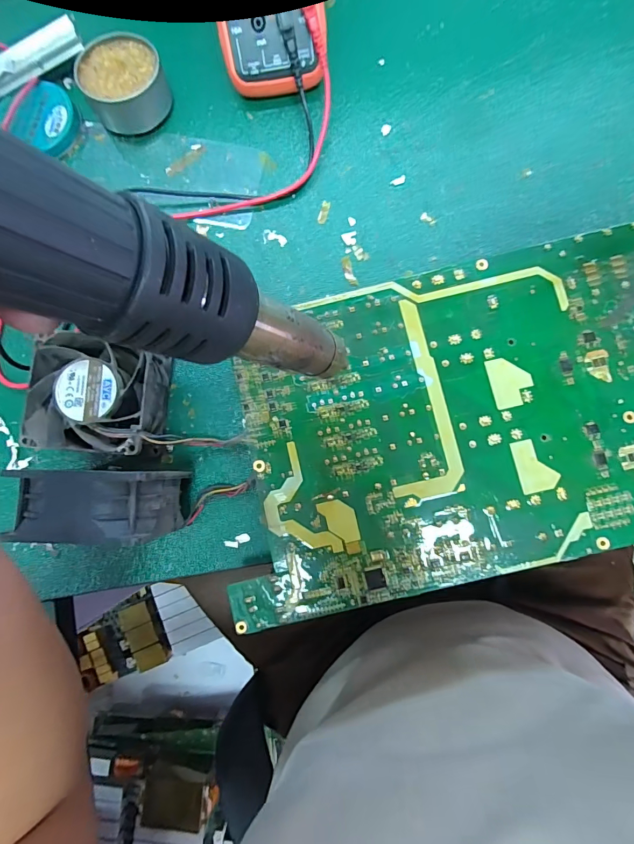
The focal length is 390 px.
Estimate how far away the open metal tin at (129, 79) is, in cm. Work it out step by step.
Opposite edges: (124, 32), (125, 137)
True span ≈ 8.3 cm
Span in the image = √((125 - 124)² + (137 - 32)²) = 105 px
Depth = focal length × true span / span in the image = 390 × 8.3 / 105 = 30.8 cm
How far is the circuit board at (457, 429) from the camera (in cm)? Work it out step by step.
Opposite edges: (633, 224), (239, 631)
True span ≈ 37.9 cm
Span in the image = √((633 - 239)² + (631 - 224)²) = 566 px
Depth = focal length × true span / span in the image = 390 × 37.9 / 566 = 26.1 cm
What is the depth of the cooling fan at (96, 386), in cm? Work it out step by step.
Opposite edges: (27, 392), (169, 392)
True span ≈ 10.0 cm
Span in the image = 169 - 27 = 142 px
Depth = focal length × true span / span in the image = 390 × 10.0 / 142 = 27.5 cm
